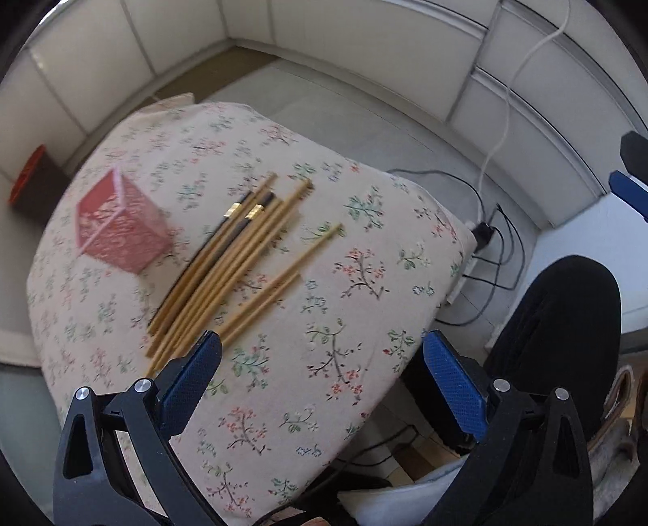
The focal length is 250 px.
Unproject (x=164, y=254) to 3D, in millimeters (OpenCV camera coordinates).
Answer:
(-188, -13, 252)

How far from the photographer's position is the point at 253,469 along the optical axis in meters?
0.181

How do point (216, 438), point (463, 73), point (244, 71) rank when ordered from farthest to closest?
point (244, 71), point (463, 73), point (216, 438)

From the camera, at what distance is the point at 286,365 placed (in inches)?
8.55

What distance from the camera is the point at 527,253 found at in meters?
0.520

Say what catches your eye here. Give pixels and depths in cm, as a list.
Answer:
- flowered tablecloth [316,324]: 22.9 cm
- pink perforated holder [120,229]: 17.8 cm

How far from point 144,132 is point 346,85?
0.707 meters

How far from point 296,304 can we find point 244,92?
0.877 meters

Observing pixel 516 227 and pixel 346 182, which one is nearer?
pixel 346 182

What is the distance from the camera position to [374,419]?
1.415 ft

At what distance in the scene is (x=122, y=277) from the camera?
0.243 meters

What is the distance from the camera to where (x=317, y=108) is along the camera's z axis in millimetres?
681

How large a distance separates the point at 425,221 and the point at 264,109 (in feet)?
2.281

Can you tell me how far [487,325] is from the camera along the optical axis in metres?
0.471

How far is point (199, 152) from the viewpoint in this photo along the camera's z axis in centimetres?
29.8

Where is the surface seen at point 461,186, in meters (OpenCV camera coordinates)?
(0.378, -0.216, 0.592)

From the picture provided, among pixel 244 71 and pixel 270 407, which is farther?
pixel 244 71

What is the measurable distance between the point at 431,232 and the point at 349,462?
0.476 metres
